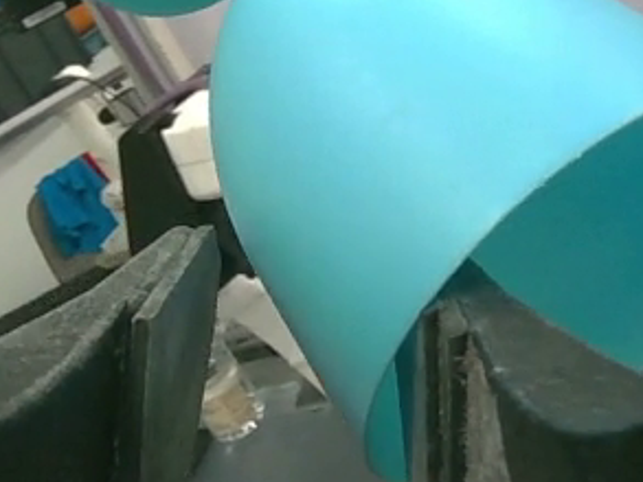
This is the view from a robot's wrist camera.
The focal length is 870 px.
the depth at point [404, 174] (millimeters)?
Roughly 116 millimeters.

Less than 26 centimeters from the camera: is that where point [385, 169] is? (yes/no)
yes

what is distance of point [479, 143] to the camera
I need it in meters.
Roughly 0.111 meters.

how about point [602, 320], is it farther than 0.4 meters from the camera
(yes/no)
no

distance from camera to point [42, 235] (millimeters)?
Depth: 2497 millimeters.

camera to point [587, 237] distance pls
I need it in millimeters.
170 millimeters or so.

